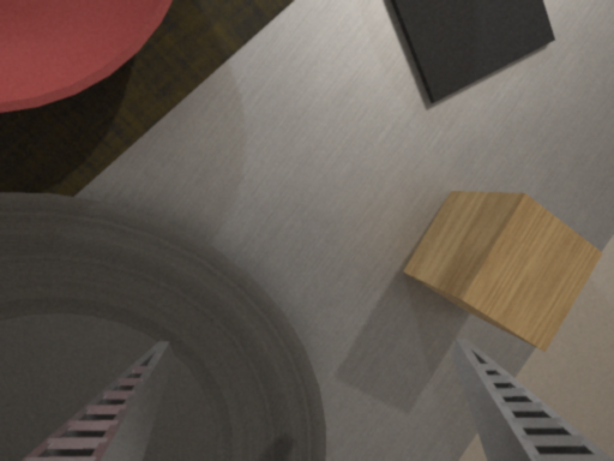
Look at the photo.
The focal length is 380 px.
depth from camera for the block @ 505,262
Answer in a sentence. From the viewpoint of this photo, the block @ 505,262 is 152 mm away.
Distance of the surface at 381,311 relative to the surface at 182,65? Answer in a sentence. As the crow flies, the surface at 182,65 to the surface at 381,311 is 150 mm.
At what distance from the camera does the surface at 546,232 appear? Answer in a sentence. From where the picture was taken, the surface at 546,232 is about 155 mm away.
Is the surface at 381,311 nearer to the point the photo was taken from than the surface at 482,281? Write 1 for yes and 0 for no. 0
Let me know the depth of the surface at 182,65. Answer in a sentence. The distance from the camera to the surface at 182,65 is 161 mm.
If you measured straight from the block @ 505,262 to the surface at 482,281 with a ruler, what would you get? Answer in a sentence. The real-world distance between the block @ 505,262 and the surface at 482,281 is approximately 12 mm.
